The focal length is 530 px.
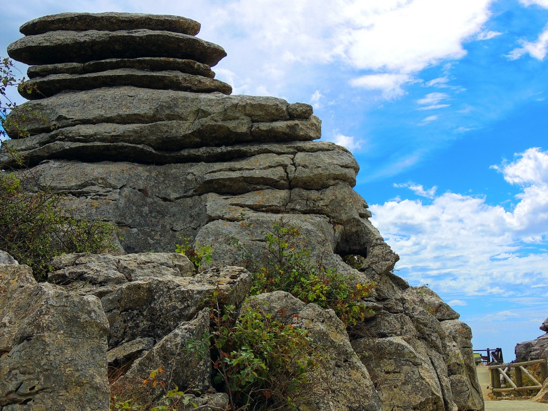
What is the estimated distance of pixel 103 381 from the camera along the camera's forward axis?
631 centimetres

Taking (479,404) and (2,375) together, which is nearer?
(2,375)

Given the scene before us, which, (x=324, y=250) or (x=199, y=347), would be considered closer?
(x=199, y=347)

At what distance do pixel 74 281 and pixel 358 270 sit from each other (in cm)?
807

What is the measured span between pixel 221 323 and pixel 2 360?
3.63 metres

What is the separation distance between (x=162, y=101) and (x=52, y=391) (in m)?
13.5

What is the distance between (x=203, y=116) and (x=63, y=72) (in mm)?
5898

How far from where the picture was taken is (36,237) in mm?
11750

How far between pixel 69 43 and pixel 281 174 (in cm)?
949

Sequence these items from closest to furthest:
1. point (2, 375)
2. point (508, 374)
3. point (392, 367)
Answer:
1. point (2, 375)
2. point (392, 367)
3. point (508, 374)

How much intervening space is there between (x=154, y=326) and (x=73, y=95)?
12625 mm

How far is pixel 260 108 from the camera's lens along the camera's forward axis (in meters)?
18.0

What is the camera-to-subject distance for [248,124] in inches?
703

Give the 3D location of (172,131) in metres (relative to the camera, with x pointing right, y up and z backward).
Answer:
(-3.38, 2.45, -17.78)

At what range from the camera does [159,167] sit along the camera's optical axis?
17.8 meters

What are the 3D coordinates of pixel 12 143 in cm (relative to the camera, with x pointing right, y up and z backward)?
(-887, 211, -1808)

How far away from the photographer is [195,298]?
29.2ft

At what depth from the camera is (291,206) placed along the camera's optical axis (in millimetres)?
16516

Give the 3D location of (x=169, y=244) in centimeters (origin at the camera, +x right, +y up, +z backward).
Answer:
(-322, -122, -1653)

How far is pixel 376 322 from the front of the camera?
13.6m

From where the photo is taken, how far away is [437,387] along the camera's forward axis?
39.7 ft

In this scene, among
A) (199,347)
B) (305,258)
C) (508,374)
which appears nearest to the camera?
(199,347)

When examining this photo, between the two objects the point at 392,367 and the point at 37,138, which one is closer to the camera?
the point at 392,367
